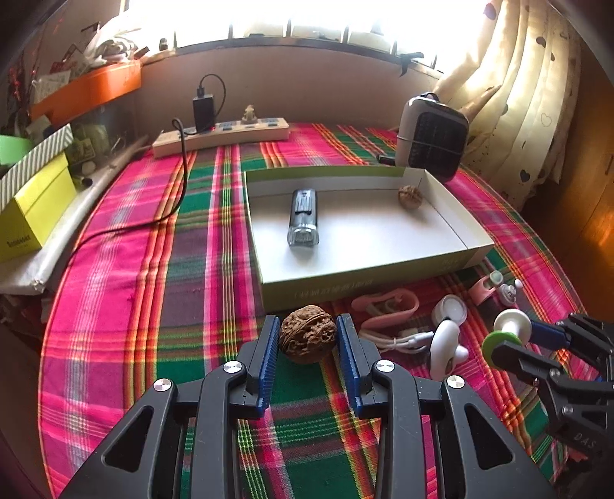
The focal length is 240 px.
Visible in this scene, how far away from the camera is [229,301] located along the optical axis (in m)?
0.170

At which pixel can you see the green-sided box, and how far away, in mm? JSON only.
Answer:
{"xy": [368, 285], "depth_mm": 174}

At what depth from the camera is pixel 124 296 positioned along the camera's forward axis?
0.158 metres

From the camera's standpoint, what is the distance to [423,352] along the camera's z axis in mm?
154

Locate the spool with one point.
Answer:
[505,332]

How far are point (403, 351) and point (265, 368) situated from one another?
0.111 meters

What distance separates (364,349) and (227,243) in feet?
0.536

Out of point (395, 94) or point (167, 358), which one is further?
point (395, 94)

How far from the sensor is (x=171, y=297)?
165 millimetres

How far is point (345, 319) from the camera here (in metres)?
0.112

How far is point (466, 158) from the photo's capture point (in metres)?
0.634

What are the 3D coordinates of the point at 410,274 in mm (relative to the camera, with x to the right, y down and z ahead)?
(86, 11, 182)

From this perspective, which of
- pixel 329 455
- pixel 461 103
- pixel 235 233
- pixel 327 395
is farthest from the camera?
pixel 461 103

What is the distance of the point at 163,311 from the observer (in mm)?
157

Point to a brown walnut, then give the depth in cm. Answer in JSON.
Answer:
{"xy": [307, 332], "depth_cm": 10.6}

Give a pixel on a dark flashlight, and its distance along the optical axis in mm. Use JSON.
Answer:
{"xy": [303, 216], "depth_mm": 205}

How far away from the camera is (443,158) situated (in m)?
0.304

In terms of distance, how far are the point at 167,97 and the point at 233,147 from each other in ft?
0.973

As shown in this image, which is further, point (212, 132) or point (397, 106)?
point (397, 106)

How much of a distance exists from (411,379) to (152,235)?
9.84 inches

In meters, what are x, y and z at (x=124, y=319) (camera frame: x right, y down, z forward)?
(-0.148, 0.047, 0.145)
